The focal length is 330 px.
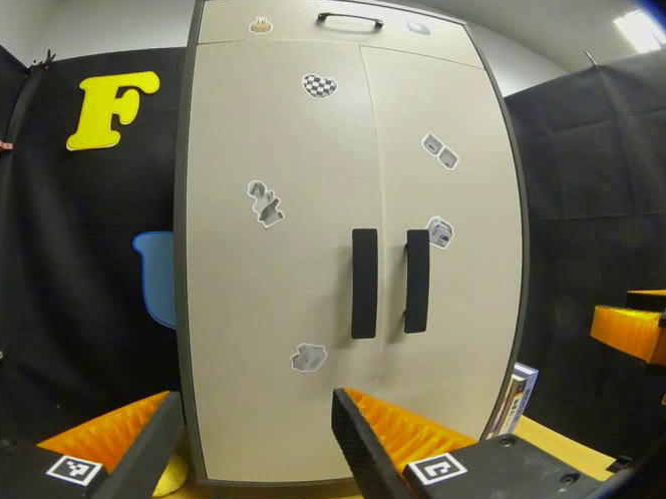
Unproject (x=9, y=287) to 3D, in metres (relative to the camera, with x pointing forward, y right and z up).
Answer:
(0.563, -0.910, -0.136)

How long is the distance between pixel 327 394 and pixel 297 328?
12.2cm

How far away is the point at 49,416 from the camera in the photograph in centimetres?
59.5

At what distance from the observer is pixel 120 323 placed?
2.413 feet

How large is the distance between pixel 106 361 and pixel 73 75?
1.09 meters

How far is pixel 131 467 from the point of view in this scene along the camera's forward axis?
0.06m

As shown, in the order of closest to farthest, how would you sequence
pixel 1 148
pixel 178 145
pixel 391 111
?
pixel 178 145
pixel 391 111
pixel 1 148

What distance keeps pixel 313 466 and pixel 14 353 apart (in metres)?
0.92

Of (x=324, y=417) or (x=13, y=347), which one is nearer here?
(x=324, y=417)

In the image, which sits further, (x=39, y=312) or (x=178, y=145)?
(x=39, y=312)

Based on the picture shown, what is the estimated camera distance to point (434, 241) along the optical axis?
42.7 cm

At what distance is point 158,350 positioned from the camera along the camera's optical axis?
77.2 cm

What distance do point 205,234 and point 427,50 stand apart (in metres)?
0.51

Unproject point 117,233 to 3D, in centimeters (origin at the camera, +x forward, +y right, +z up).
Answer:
(73.8, -58.7, 4.8)

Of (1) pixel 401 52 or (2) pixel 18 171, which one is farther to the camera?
(2) pixel 18 171

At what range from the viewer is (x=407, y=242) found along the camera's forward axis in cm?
38.4

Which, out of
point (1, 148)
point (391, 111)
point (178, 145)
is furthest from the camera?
point (1, 148)

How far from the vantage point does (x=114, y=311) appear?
0.73 meters

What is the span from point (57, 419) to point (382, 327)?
1.09 m

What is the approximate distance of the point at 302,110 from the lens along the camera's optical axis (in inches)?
15.74

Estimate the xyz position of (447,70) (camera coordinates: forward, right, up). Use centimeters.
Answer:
(44.3, 21.6, 33.3)

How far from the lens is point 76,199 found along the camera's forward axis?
69.0cm

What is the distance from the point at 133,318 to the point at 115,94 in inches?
31.79
